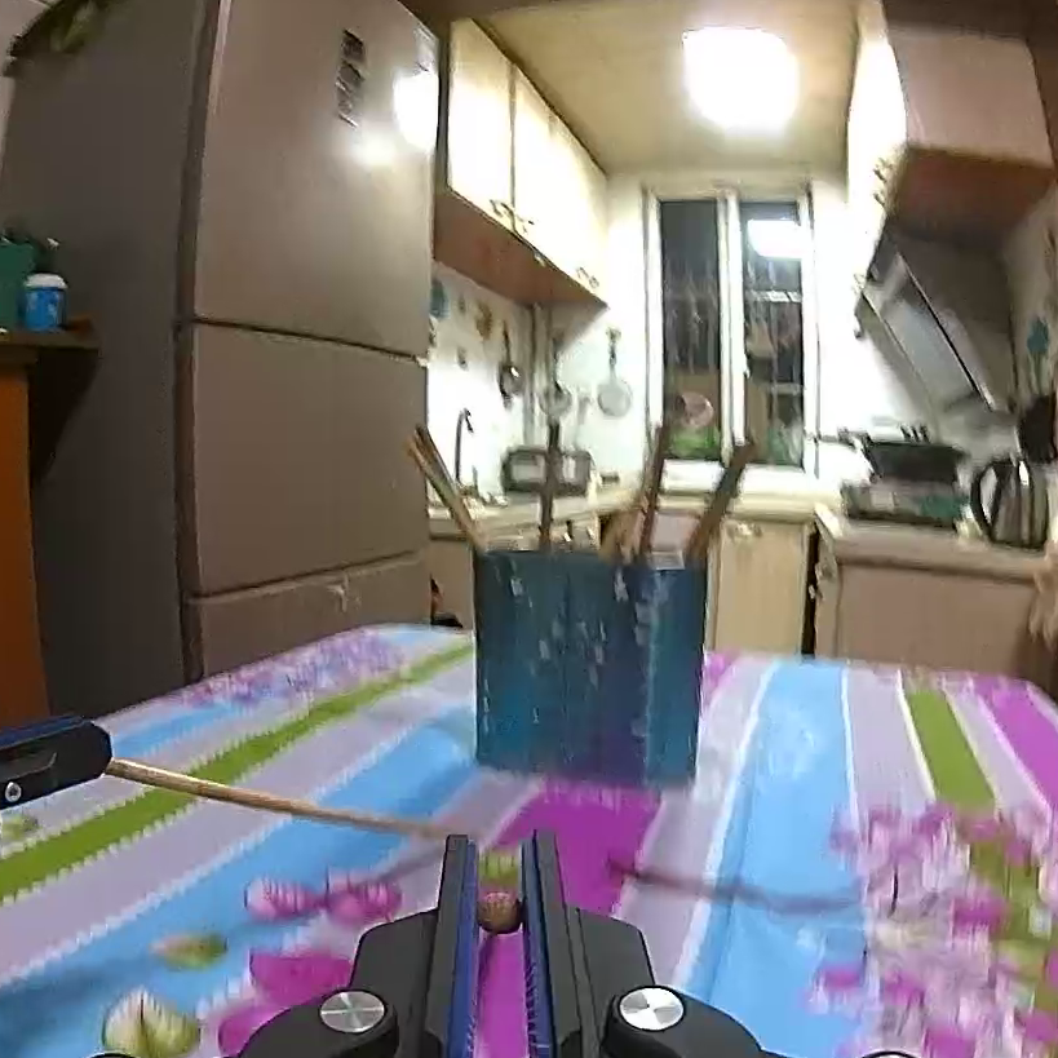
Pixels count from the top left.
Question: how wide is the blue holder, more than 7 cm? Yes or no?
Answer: Yes

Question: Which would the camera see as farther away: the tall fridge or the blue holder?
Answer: The farther one is the tall fridge.

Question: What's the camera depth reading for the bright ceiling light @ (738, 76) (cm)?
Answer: The depth is 212.2 cm.

